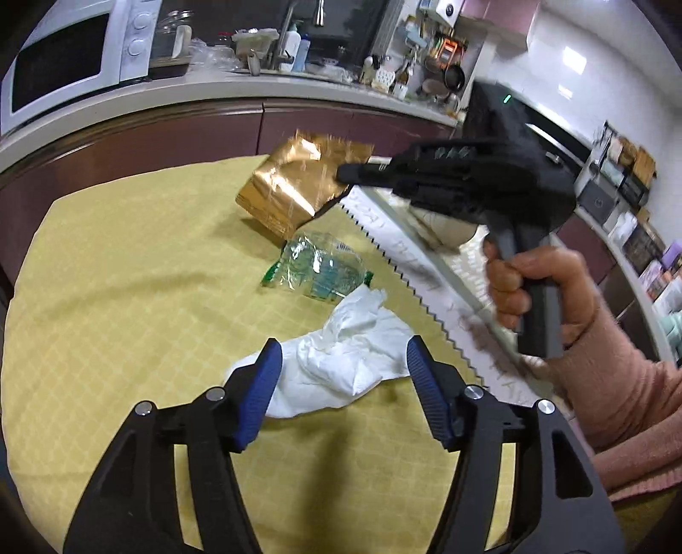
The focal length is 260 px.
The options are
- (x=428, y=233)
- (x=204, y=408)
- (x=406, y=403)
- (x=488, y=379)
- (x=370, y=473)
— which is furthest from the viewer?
(x=428, y=233)

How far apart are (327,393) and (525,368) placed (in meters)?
0.186

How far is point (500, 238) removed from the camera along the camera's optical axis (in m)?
0.159

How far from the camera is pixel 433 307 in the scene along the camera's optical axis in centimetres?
20.8

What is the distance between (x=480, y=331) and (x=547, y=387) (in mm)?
95

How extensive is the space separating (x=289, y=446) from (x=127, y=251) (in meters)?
0.181

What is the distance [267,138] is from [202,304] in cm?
58.5

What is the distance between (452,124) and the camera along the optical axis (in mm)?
1333

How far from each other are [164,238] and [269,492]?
0.190 m

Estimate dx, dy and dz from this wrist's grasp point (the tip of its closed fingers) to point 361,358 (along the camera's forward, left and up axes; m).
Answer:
(0.007, -0.010, -0.010)

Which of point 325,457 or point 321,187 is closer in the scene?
point 325,457

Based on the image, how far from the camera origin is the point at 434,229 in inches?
11.13

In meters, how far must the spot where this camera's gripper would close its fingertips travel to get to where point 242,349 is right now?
0.058

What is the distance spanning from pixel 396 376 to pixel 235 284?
11.9 cm

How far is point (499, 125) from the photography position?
137 mm

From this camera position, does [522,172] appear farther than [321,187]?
No

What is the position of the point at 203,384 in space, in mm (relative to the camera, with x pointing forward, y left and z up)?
(116, 73, -58)

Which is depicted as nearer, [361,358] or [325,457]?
[325,457]

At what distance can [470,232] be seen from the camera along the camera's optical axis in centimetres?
25.9

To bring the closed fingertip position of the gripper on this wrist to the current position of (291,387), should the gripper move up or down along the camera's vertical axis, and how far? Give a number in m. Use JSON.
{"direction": "down", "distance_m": 0.021}

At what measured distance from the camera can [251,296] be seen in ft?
0.539

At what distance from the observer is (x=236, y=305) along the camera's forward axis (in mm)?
156

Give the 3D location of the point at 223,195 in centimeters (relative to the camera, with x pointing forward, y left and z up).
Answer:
(23.3, 11.8, 7.9)

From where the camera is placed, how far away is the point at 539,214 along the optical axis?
0.481 feet

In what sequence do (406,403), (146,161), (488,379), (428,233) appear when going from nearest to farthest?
(406,403)
(488,379)
(428,233)
(146,161)

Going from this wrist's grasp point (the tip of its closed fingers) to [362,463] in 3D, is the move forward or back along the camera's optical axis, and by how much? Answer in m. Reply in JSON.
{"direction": "back", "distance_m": 0.022}

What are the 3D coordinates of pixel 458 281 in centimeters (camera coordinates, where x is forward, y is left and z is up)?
(24.5, -11.5, -0.6)
